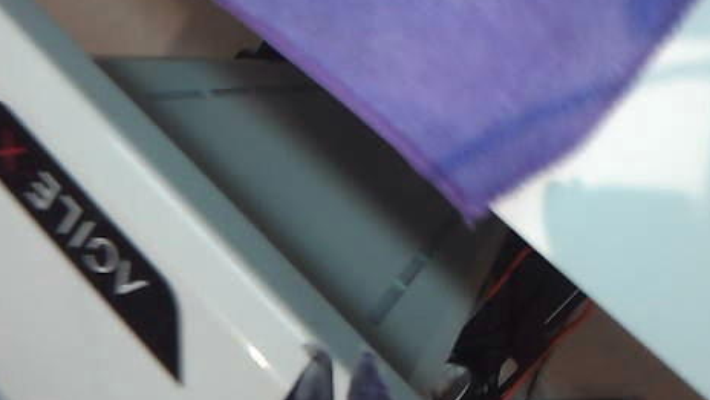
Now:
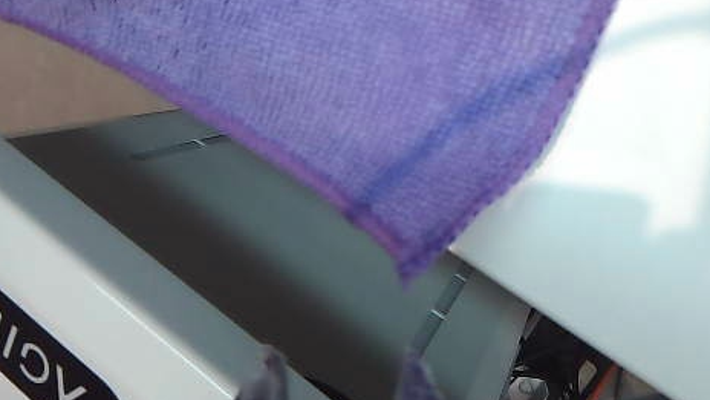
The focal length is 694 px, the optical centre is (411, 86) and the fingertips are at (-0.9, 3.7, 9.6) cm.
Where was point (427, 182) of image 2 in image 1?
[487, 153]
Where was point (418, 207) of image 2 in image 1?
[477, 170]
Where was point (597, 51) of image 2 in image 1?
[635, 81]
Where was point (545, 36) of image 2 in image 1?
[601, 64]
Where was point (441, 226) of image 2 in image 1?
[493, 187]
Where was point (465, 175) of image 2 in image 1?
[519, 153]
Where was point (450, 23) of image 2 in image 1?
[530, 41]
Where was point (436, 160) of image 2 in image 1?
[497, 139]
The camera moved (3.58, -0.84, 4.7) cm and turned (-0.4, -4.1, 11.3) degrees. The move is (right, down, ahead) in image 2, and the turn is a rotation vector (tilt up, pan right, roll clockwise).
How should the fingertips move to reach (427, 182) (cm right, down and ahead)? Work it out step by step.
Same point in image 1: (487, 153)
Lens distortion: small
With the camera's turn undone = (487, 153) rotated by (0.4, 4.1, -11.3) degrees = (549, 128)
Shift in x = 549 − 427 = 122 px
Pixels from centre = 549 − 411 = 138 px
Depth = (focal length × move right − pixels from centre × move ahead) ÷ shift = (694 × 3.58 − 138 × 4.7) ÷ 122 = (2484.52 − 648.6) ÷ 122 = 1835.92 ÷ 122 = 15.0 cm
Right of the camera = (x − centre x) × depth ÷ focal length = (427 − 411) × 15.0 ÷ 694 = 0.3 cm
Down from the camera = (y − centre y) × depth ÷ focal length = (182 − 86) × 15.0 ÷ 694 = 2.1 cm
From the fingertips = (right, down, depth) − fingertips = (0.3, 2.1, 15.0) − (-0.9, 3.7, 9.6) = (1.2, -1.6, 5.4) cm
Between the fingers? no
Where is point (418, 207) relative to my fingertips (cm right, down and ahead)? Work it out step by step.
Same point in image 1: (477, 170)
Lens distortion: small
With the camera's turn undone = (477, 170) rotated by (0.4, 4.1, -11.3) degrees = (542, 146)
Shift in x = 542 − 418 = 124 px
Pixels from centre = 542 − 411 = 131 px
Depth = (focal length × move right − pixels from centre × move ahead) ÷ shift = (694 × 3.58 − 131 × 4.7) ÷ 124 = (2484.52 − 615.7) ÷ 124 = 1868.82 ÷ 124 = 15.1 cm
Right of the camera = (x − centre x) × depth ÷ focal length = (418 − 411) × 15.1 ÷ 694 = 0.2 cm
Down from the camera = (y − centre y) × depth ÷ focal length = (207 − 86) × 15.1 ÷ 694 = 2.6 cm
From the fingertips = (right, down, depth) − fingertips = (0.2, 2.6, 15.1) − (-0.9, 3.7, 9.6) = (1.1, -1.1, 5.5) cm
Between the fingers? no
